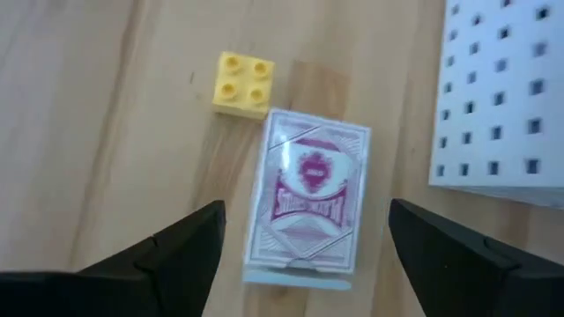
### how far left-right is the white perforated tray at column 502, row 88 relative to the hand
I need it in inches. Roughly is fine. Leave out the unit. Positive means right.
4

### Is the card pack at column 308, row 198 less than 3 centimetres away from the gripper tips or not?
nope

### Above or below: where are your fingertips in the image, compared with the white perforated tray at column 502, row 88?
below

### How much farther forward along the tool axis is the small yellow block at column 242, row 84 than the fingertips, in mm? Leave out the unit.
72

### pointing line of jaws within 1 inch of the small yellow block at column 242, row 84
nope

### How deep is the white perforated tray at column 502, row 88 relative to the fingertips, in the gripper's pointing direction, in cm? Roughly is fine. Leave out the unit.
7

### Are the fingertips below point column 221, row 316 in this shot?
nope

